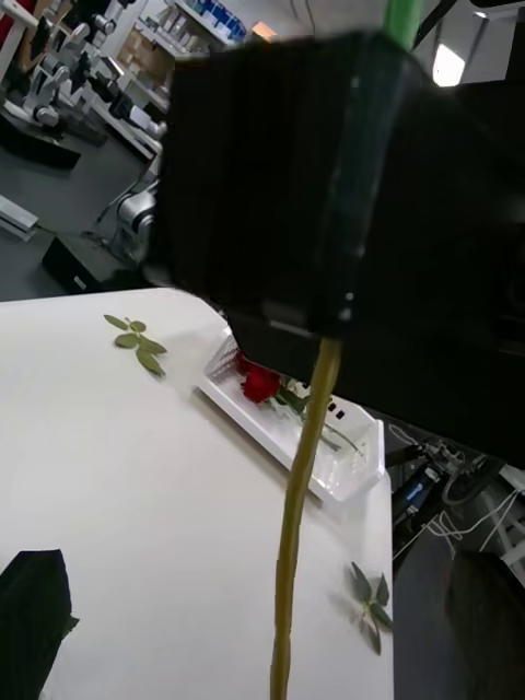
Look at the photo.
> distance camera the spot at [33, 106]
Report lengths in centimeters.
339.6 centimeters
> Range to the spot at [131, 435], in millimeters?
565 millimeters
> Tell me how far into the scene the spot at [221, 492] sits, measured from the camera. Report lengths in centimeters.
59.6 centimeters
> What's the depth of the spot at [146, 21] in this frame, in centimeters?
530.3 centimeters
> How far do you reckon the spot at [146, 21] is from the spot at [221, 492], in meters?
6.535 meters
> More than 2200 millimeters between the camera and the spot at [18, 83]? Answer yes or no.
yes
